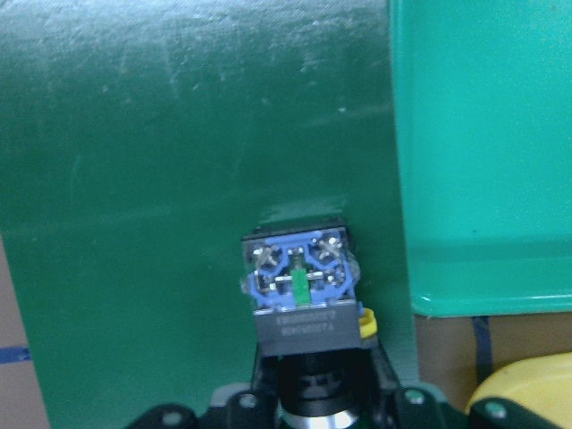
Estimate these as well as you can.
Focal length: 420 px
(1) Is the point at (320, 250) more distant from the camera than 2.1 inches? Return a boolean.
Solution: true
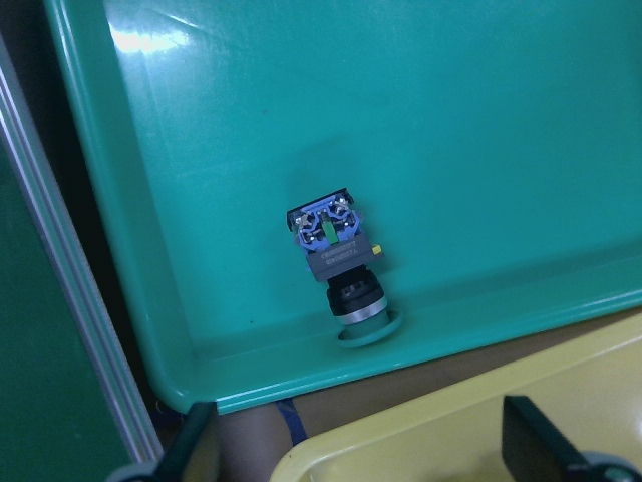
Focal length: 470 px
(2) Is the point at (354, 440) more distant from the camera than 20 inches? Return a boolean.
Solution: false
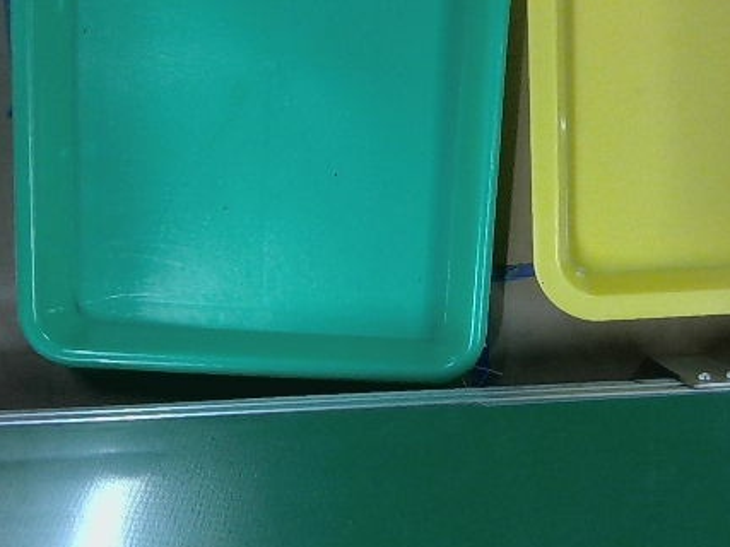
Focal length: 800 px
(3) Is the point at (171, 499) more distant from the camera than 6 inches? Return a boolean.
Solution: true
